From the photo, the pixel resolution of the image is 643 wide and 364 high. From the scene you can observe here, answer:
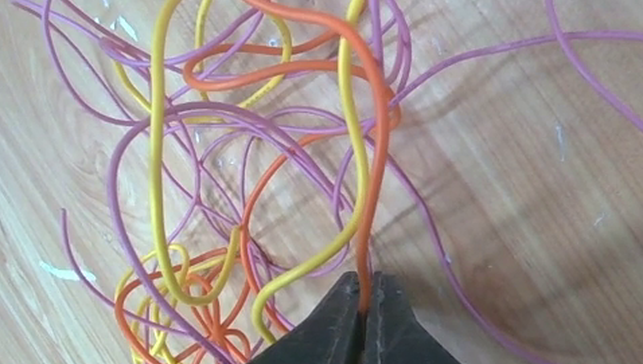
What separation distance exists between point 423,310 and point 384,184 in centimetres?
3.4

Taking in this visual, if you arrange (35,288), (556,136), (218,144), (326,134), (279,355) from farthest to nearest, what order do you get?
(35,288) > (218,144) > (326,134) > (556,136) > (279,355)

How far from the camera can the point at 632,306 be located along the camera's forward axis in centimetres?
11.4

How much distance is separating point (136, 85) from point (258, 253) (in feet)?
0.21

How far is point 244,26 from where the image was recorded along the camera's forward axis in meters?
0.15

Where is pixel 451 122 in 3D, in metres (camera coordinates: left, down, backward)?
(-0.029, -0.013, -0.128)

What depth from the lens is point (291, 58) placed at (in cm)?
14.5

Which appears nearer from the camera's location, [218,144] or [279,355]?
[279,355]

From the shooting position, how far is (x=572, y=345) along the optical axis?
12.4 centimetres

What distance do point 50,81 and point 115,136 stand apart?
0.03 meters

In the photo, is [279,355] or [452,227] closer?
[279,355]

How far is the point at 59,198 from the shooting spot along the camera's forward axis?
22.4 centimetres

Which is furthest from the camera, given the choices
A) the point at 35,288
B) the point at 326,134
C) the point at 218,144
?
the point at 35,288

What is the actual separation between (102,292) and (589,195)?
18.1 cm

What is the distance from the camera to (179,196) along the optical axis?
187 mm

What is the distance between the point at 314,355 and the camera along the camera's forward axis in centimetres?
8.9

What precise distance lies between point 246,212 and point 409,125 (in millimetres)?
59

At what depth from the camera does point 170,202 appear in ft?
0.62

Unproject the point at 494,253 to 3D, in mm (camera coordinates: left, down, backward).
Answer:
(-40, 16, -129)

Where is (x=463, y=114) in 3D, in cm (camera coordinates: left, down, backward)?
(-3.2, -1.5, -12.6)

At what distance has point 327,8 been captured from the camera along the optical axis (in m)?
0.14

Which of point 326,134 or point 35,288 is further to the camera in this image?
point 35,288

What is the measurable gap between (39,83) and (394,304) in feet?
0.52
